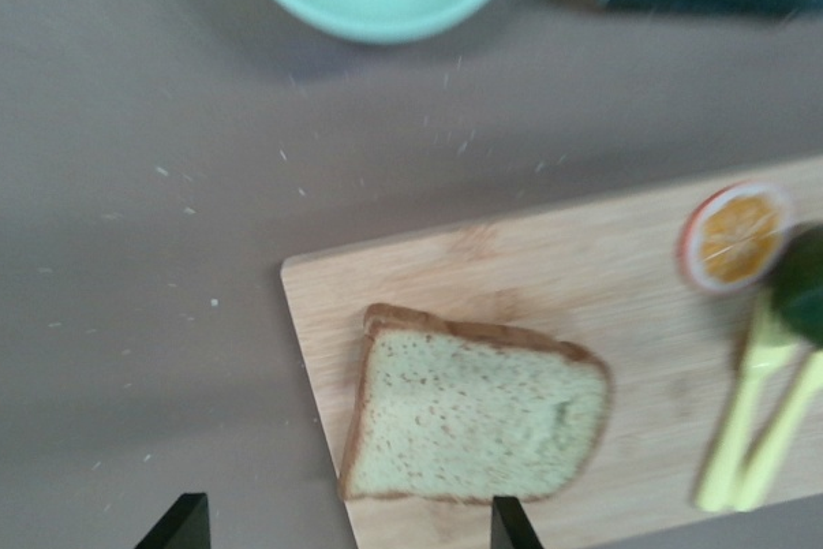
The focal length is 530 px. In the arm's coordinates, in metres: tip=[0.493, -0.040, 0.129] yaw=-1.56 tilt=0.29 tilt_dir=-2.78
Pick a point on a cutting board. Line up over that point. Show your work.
Cutting board: pixel (582, 271)
Going straight down, the gripper lands at: (341, 345)
Error right in the picture ≈ 0.125 m
Error up in the picture ≈ 0.037 m
Picture right, in the arm's axes = (cos(yaw), sin(yaw)) = (cos(-1.56), sin(-1.56)) = (0.011, -1.000)
Picture up, in the arm's axes = (-sin(yaw), cos(yaw)) = (1.000, 0.011)
Move = error right × picture right + error up × picture up = 0.125 × (0.011, -1.000) + 0.037 × (1.000, 0.011) = (0.038, -0.125) m
New position = tip + move = (0.493, -0.040) + (0.038, -0.125) = (0.531, -0.165) m
Distance to move = √(0.038² + (-0.125)²) = 0.131 m
Already lined up (within 0.02 m)? 0.131 ≥ 0.02, so no
